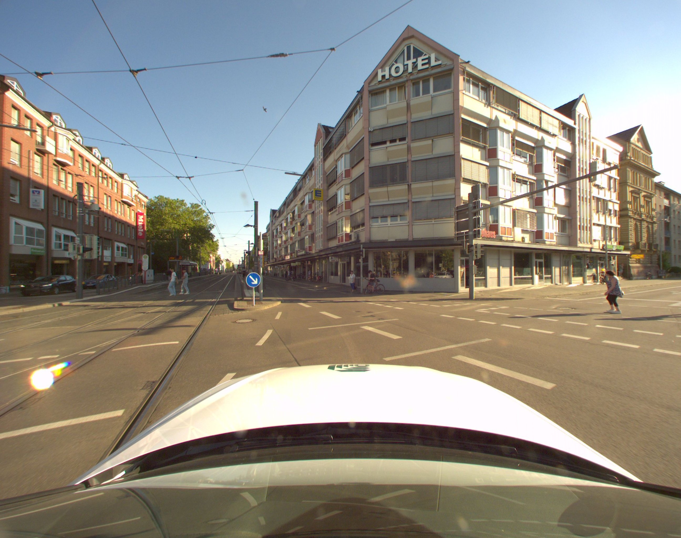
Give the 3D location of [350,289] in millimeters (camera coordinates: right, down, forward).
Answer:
(444, 1735, 20827)

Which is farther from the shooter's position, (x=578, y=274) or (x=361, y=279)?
(x=578, y=274)

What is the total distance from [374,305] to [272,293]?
26.8 feet

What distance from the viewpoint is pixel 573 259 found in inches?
1024

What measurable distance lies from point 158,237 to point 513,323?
7063 cm

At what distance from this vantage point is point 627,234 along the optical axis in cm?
3405

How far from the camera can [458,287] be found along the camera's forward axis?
60.1 ft

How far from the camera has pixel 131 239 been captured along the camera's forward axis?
4664 centimetres

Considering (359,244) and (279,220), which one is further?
(279,220)

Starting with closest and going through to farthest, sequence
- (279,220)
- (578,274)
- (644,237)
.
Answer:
1. (578,274)
2. (644,237)
3. (279,220)

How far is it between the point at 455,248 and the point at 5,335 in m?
20.6

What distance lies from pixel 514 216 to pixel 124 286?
3313cm

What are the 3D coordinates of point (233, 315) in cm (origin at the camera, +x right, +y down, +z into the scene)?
(-368, 157, 839)

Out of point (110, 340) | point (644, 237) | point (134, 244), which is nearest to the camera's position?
point (110, 340)

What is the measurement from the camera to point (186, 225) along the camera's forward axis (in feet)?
224

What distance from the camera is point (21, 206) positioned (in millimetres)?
22608

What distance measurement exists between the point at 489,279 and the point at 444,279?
410 centimetres

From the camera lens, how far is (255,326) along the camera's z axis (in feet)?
23.0

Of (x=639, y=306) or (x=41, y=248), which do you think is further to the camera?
(x=41, y=248)

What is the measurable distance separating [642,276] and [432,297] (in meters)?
40.3

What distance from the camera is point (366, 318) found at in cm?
802

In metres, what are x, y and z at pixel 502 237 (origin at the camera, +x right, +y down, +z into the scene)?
(12.31, -2.35, 19.89)

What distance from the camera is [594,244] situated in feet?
92.8
